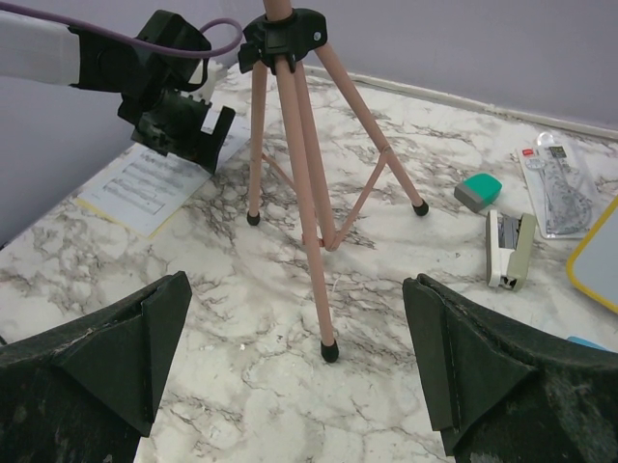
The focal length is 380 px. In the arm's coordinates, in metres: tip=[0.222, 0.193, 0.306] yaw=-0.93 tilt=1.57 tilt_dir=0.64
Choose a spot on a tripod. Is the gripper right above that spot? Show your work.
Tripod: pixel (282, 36)
Going straight down, the gripper lands at: (357, 441)
Gap right in the picture ≈ -0.013 m
Gap up in the picture ≈ 0.199 m
Picture right, in the arm's axes = (cos(yaw), sin(yaw)) = (cos(-0.93), sin(-0.93)) = (0.598, -0.802)
Picture up, in the arm's axes = (-sin(yaw), cos(yaw)) = (0.802, 0.598)
Move = gap right × picture right + gap up × picture up = -0.013 × (0.598, -0.802) + 0.199 × (0.802, 0.598) = (0.152, 0.129) m
Goal = tip + move = (0.222, 0.193) + (0.152, 0.129) = (0.374, 0.322) m
Length of the move = √(0.152² + 0.129²) = 0.199 m
Lined up (within 0.02 m)? 0.199 ≥ 0.02, so no
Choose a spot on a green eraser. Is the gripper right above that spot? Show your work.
Green eraser: pixel (477, 192)
Going straight down, the gripper lands at: (357, 441)
Gap right in the picture ≈ 0.186 m
Gap up in the picture ≈ 0.287 m
Picture right, in the arm's axes = (cos(yaw), sin(yaw)) = (cos(-0.93), sin(-0.93)) = (0.598, -0.802)
Picture up, in the arm's axes = (-sin(yaw), cos(yaw)) = (0.802, 0.598)
Move = gap right × picture right + gap up × picture up = 0.186 × (0.598, -0.802) + 0.287 × (0.802, 0.598) = (0.341, 0.022) m
Goal = tip + move = (0.222, 0.193) + (0.341, 0.022) = (0.563, 0.215) m
Length of the move = √(0.341² + 0.022²) = 0.342 m
Lined up (within 0.02 m)? 0.342 ≥ 0.02, so no
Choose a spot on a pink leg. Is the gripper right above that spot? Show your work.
Pink leg: pixel (261, 72)
Going straight down, the gripper lands at: (357, 441)
Gap right in the picture ≈ -0.039 m
Gap up in the picture ≈ 0.217 m
Picture right, in the arm's axes = (cos(yaw), sin(yaw)) = (cos(-0.93), sin(-0.93)) = (0.598, -0.802)
Picture up, in the arm's axes = (-sin(yaw), cos(yaw)) = (0.802, 0.598)
Move = gap right × picture right + gap up × picture up = -0.039 × (0.598, -0.802) + 0.217 × (0.802, 0.598) = (0.151, 0.161) m
Goal = tip + move = (0.222, 0.193) + (0.151, 0.161) = (0.373, 0.354) m
Length of the move = √(0.151² + 0.161²) = 0.221 m
Lined up (within 0.02 m)? 0.221 ≥ 0.02, so no
